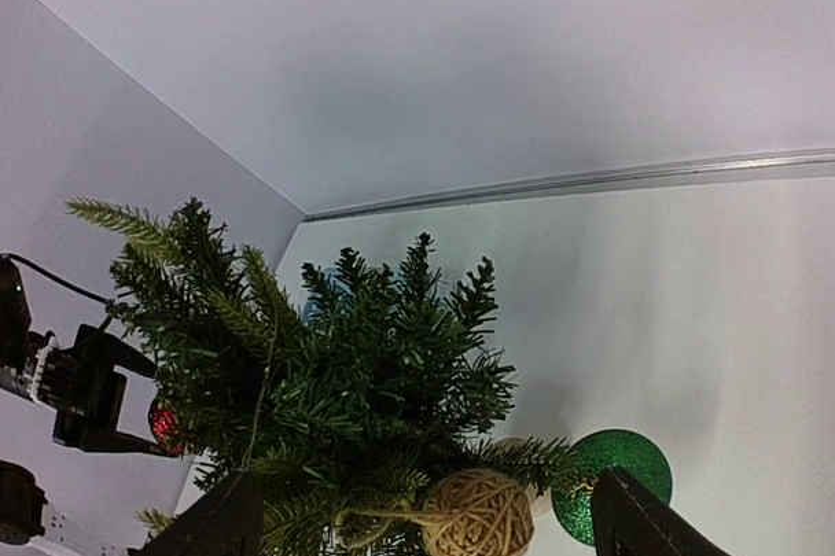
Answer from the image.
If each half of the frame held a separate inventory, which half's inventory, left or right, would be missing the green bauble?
left
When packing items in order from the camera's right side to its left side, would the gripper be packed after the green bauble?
yes
